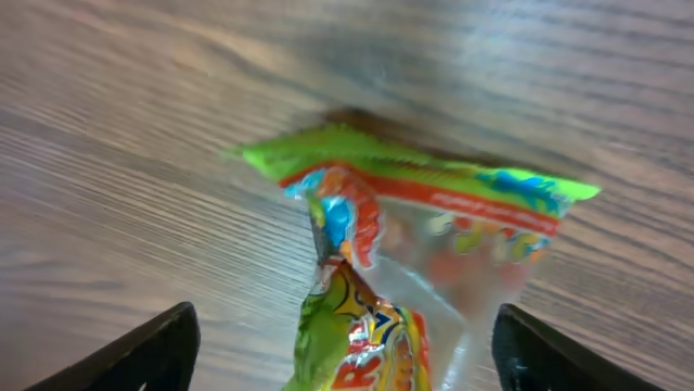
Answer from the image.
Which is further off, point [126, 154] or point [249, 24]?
point [126, 154]
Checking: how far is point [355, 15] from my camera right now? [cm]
around 14.6 centimetres
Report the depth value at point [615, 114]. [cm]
around 14.0 centimetres
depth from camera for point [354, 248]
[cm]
around 11.6 centimetres
